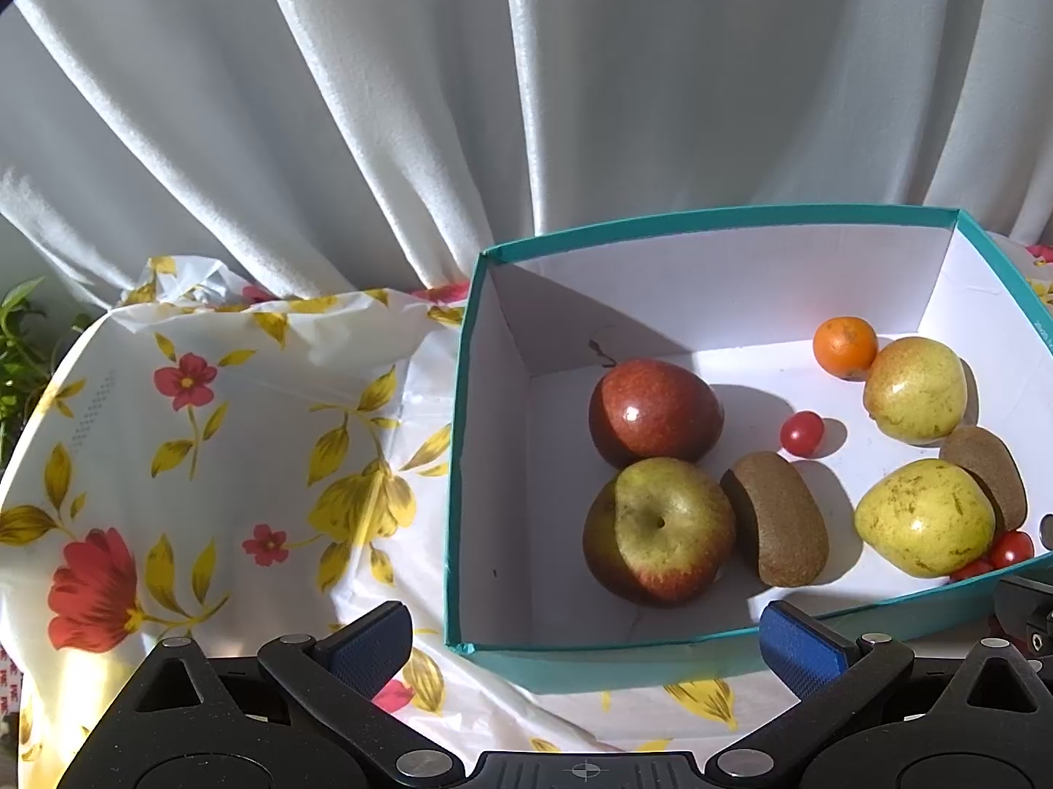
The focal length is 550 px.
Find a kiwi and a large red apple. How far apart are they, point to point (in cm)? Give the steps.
Kiwi: at (783, 540), depth: about 23.8 cm
Large red apple: at (649, 409), depth: about 25.3 cm
Offset across the image: about 8.6 cm
Depth offset = 25.3 - 23.8 = 1.5 cm
Straight-line distance = sqrt(offset across the image^2 + depth offset^2) = sqrt(8.6^2 + 1.5^2) = 8.7 cm
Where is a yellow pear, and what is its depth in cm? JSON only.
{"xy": [928, 517], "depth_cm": 21.0}
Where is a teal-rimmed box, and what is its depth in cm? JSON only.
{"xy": [718, 290], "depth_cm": 29.8}
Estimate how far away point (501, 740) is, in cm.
24.6
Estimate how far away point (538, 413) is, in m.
0.340
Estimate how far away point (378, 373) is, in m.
0.360
